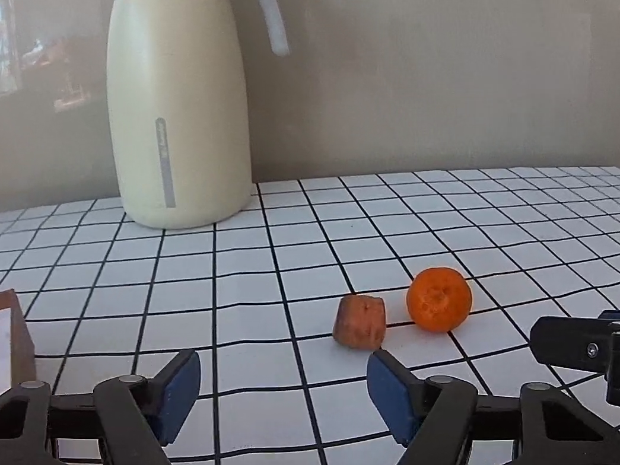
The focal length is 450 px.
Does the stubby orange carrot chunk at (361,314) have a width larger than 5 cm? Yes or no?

no

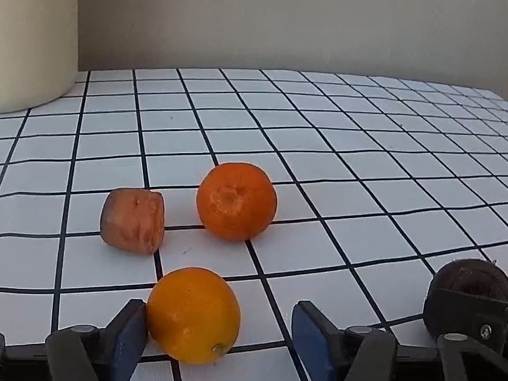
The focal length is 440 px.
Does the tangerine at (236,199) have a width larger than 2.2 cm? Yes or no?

yes

